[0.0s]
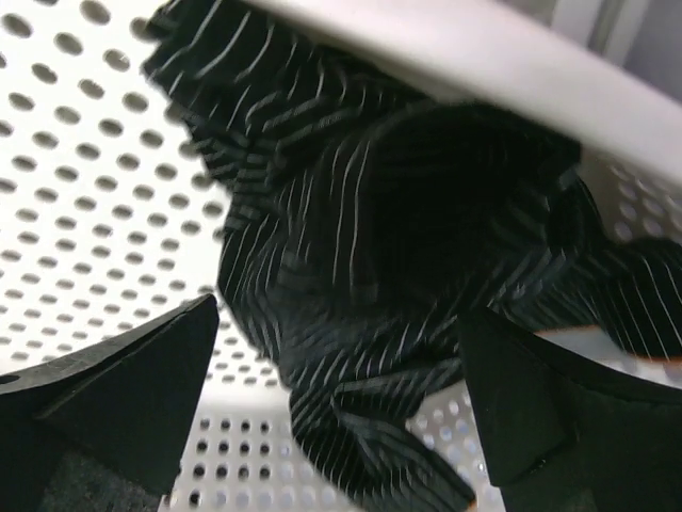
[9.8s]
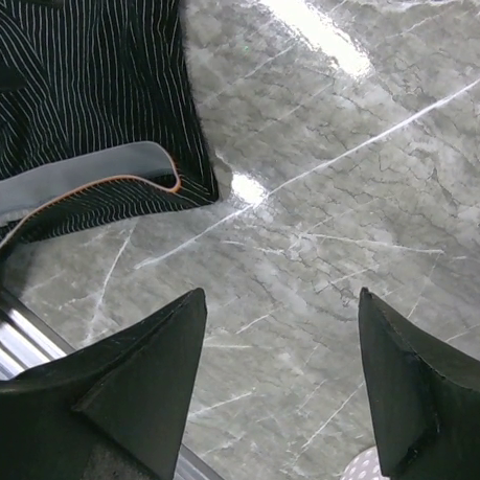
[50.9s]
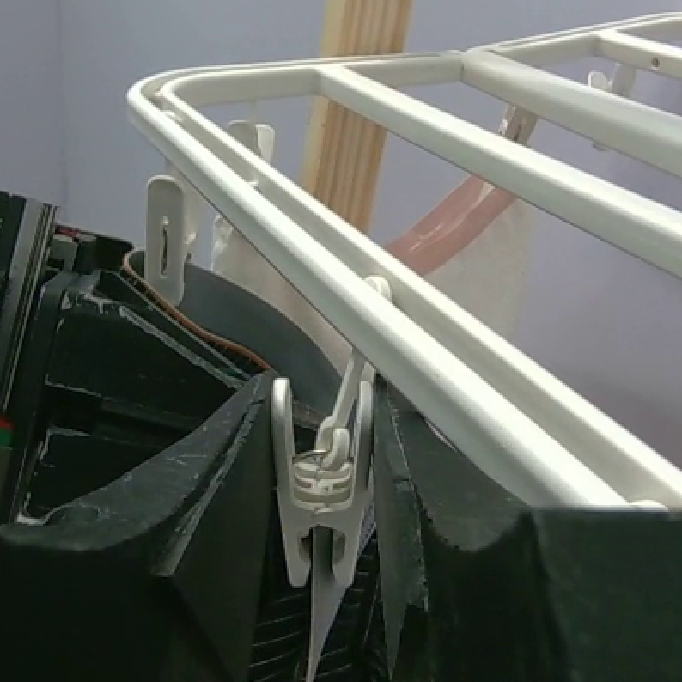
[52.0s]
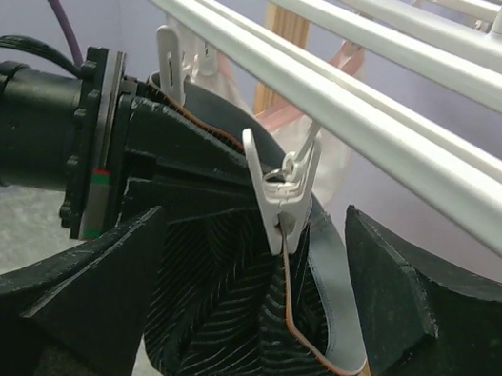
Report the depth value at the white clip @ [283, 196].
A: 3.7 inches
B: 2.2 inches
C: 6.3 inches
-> C
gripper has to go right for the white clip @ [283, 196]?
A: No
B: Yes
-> B
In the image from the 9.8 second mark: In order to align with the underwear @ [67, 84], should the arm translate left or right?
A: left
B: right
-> A
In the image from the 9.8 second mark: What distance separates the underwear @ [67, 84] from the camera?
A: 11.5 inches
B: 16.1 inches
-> A
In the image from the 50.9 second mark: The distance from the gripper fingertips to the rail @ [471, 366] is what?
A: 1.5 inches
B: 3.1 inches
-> A
